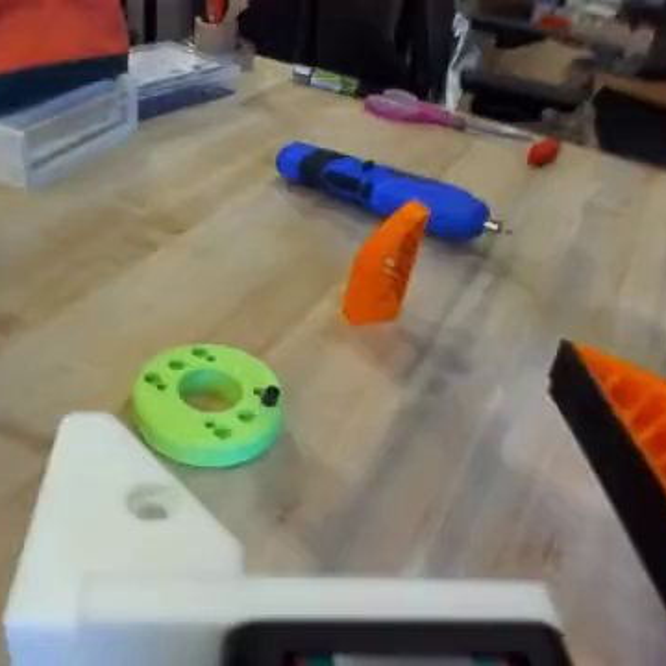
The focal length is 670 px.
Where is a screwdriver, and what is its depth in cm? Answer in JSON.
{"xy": [380, 185], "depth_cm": 60.6}
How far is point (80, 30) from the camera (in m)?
0.645
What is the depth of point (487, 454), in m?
0.403
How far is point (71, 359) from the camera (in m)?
0.428
